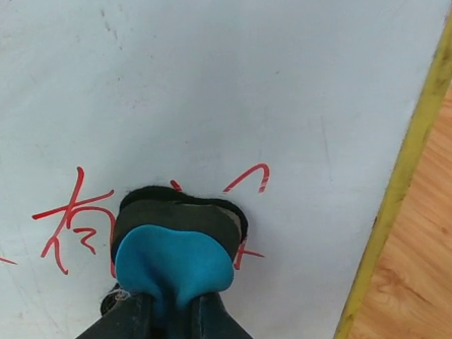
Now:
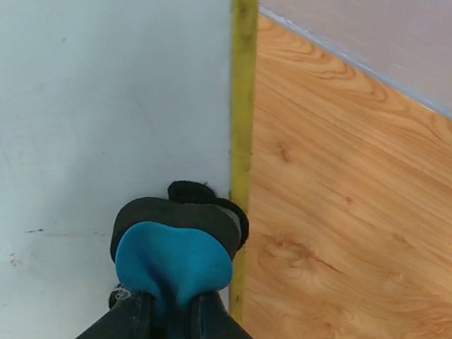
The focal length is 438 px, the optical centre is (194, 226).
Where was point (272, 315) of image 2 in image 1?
[355, 337]
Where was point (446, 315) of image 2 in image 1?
out of view
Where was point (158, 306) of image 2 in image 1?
on the gripper
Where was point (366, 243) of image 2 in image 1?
out of view
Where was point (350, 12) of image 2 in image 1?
out of view
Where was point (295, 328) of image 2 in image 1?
out of view
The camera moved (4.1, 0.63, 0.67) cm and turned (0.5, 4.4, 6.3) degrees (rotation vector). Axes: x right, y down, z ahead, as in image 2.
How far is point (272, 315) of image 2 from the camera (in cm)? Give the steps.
Match in image 1: (355, 337)
Lens distortion: small
Corrected for the turn = (355, 337) rotated by (-0.5, -4.4, -6.3) degrees = (329, 322)
Shift in x = 329 - 272 = 57 px
Pixels from centre = 329 - 194 = 135 px
Depth = (focal length · move right - pixels from centre · move ahead) / shift = (438 · 4.1 - 135 · 0.67) / 57 = (1795.8 - 90.45) / 57 = 1705.35 / 57 = 29.9 cm
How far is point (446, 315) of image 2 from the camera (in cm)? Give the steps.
Match in image 1: out of view, so can't triangulate
Depth ≈ 29.9 cm
